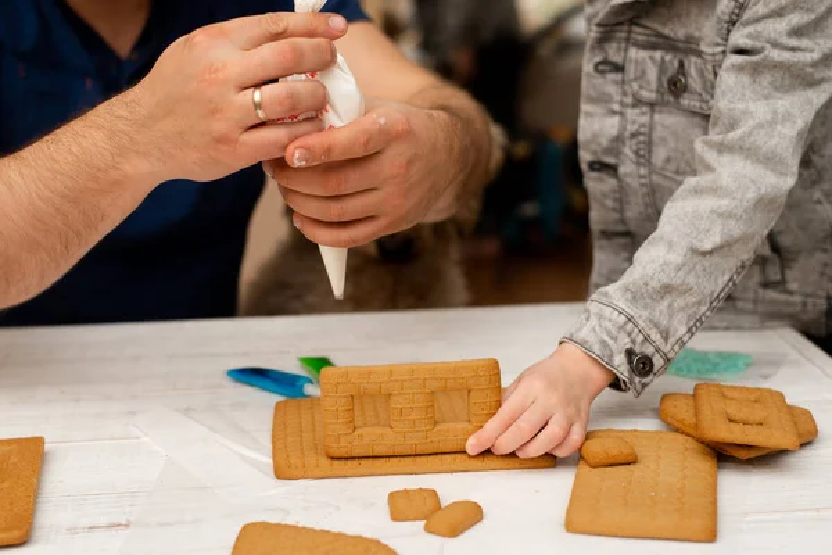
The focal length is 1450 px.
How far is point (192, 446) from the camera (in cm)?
95.5
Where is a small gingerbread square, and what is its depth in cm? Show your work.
Position in the image: (608, 453)
Endpoints: (581, 451), (637, 455)
Size in the image = √((637 - 581)² + (455 - 451)²) = 56 px
Real size ≈ 3.5 cm
Depth = focal length · real size / size in the image = 1450 · 3.5 / 56 = 90.6 cm
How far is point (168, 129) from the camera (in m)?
0.954
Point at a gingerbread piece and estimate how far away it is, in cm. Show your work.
Position in the image: (316, 465)
Endpoints: (272, 440), (552, 465)
Size in the image = √((552 - 272)² + (465 - 440)²) = 281 px
Real size ≈ 18.0 cm
Depth = focal length · real size / size in the image = 1450 · 18.0 / 281 = 92.9 cm
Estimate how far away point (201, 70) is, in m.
0.914
